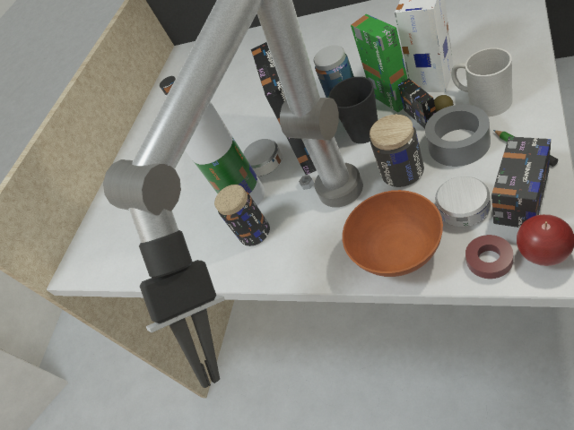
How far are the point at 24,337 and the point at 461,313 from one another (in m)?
1.660

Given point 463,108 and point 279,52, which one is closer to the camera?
point 279,52

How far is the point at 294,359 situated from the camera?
5.250ft

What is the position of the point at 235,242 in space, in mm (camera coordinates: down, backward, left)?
(54, -961, 102)

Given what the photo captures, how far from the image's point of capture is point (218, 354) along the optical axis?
5.617 feet

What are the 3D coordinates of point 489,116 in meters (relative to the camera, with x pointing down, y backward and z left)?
(-0.187, -0.916, -0.382)

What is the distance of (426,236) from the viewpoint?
798mm

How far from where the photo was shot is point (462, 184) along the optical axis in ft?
2.643

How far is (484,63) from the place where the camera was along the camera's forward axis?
2.983 feet

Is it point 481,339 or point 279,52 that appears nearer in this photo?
point 279,52

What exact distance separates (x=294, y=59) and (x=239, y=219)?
0.985ft

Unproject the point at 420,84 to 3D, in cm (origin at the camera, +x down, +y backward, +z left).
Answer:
(-27.1, -100.7, -27.7)

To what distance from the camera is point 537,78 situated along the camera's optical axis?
36.64 inches

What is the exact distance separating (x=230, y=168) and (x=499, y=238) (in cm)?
47.8

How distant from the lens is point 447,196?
0.803 meters

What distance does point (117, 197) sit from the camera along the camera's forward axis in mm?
627

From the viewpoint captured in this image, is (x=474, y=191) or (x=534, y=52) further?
(x=534, y=52)

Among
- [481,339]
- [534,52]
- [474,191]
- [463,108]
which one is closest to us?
[474,191]

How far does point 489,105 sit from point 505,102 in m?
0.030

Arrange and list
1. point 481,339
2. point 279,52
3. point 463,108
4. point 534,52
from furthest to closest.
point 481,339 → point 534,52 → point 463,108 → point 279,52

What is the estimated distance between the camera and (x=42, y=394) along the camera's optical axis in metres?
1.815

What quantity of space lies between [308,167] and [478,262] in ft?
1.282

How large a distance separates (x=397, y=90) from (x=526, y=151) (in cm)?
31.1
